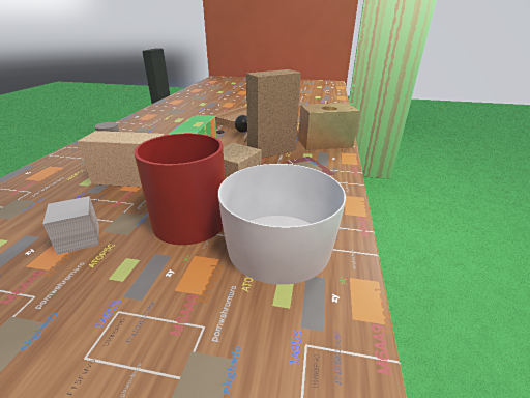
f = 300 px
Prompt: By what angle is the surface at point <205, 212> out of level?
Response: Approx. 89 degrees.

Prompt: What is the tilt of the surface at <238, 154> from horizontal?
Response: Approx. 1 degree.

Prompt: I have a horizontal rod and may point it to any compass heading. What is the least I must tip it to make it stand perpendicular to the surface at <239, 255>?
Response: Approx. 6 degrees.

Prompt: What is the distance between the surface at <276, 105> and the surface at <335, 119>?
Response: Approx. 13.1cm.

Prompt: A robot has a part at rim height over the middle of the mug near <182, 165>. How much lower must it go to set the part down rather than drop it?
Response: Approx. 10.2cm.

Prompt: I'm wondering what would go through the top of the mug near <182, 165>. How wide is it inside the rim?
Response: Approx. 9.4cm.

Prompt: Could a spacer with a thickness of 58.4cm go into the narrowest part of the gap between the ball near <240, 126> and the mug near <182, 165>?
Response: No.

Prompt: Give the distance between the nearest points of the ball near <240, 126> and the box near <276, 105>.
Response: Approx. 9.8cm.

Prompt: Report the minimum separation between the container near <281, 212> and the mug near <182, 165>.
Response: Approx. 1.1cm.

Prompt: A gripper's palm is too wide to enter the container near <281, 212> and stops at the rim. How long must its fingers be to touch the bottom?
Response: Approx. 7.5cm.

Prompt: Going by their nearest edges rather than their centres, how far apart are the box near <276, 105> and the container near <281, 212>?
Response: Approx. 19.0cm.

